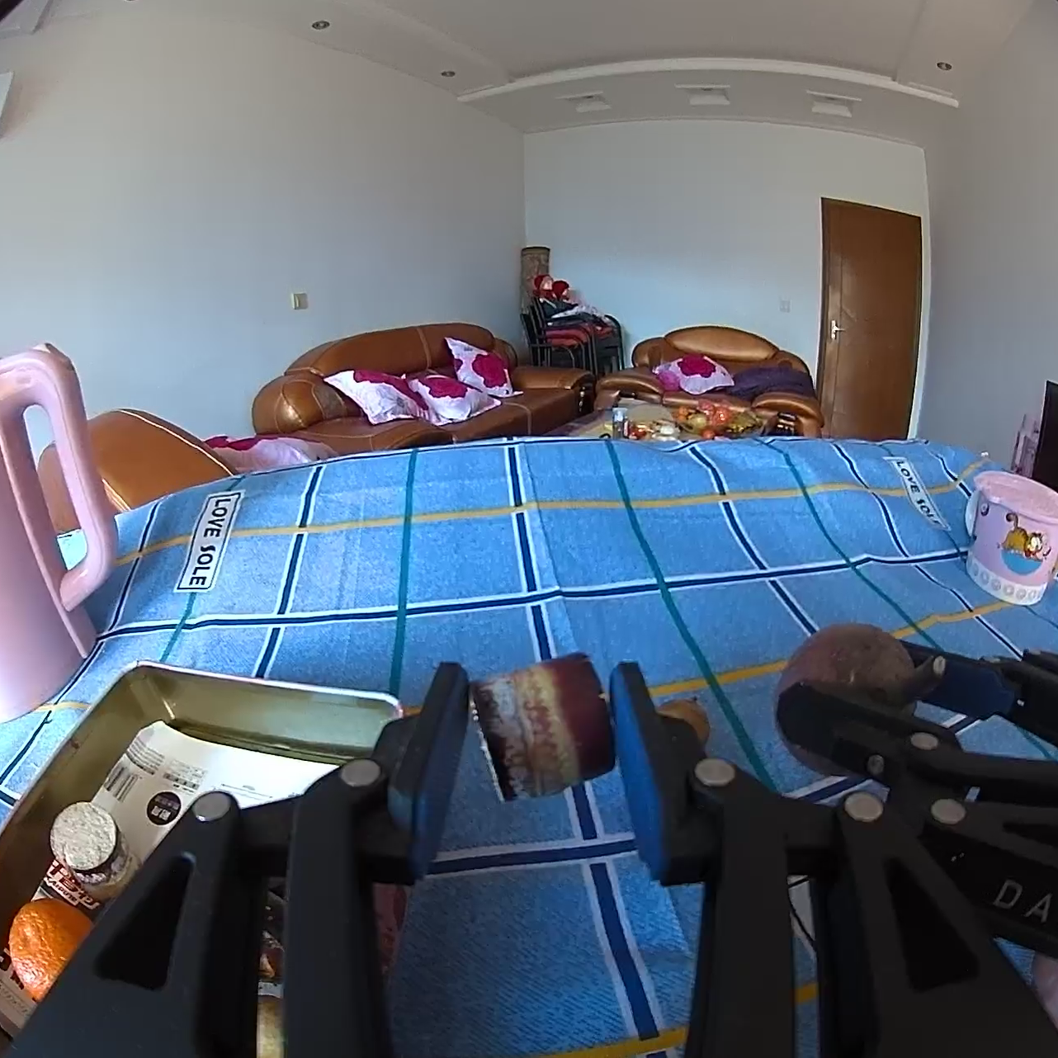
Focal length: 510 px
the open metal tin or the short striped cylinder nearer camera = short striped cylinder
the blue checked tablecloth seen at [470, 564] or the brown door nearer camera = blue checked tablecloth
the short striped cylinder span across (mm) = 29
